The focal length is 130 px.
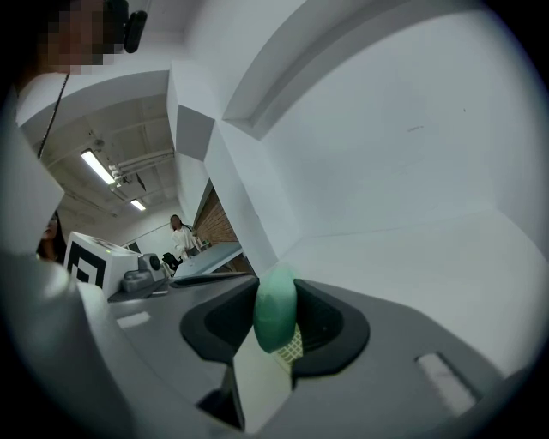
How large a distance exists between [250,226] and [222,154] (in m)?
0.377

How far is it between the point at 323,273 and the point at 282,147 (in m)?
0.530

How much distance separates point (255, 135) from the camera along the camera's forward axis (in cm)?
60.8

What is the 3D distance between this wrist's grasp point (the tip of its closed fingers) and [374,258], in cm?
34.9

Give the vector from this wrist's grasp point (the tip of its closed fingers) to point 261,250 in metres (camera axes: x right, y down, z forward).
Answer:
(-0.070, 0.127, 0.545)

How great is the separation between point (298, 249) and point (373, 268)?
32.4 cm

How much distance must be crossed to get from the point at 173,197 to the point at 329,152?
647.7 centimetres

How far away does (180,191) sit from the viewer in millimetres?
2970

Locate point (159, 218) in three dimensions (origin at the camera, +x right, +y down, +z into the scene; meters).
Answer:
(-5.027, 0.099, 4.470)

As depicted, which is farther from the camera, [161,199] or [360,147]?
[161,199]

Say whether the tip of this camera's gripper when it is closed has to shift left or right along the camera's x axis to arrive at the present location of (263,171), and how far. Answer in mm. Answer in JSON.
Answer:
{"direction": "left", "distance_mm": 52}

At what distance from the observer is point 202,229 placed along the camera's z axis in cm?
306.0

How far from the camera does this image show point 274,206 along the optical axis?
1.955 ft

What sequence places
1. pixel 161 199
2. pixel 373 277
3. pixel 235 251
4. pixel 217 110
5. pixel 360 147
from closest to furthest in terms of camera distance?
pixel 373 277
pixel 360 147
pixel 217 110
pixel 235 251
pixel 161 199

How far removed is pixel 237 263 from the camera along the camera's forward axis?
169.6 centimetres

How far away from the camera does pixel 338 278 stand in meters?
0.310

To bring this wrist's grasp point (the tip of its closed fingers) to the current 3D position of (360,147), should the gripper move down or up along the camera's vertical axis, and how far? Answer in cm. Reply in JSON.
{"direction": "up", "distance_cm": 26.9}

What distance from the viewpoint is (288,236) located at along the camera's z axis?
614 mm

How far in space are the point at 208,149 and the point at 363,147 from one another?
78.2cm

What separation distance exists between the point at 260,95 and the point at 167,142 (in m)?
2.920

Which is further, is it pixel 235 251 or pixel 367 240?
pixel 235 251

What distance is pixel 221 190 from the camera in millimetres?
734

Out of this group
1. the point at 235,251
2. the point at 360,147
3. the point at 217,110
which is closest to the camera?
the point at 360,147

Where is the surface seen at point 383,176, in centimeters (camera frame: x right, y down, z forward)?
(33.2, -12.4, 32.7)

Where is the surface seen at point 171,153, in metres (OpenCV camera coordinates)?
(-2.150, -1.290, 2.077)

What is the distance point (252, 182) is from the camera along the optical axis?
55.3 centimetres

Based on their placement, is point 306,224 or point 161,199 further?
point 161,199
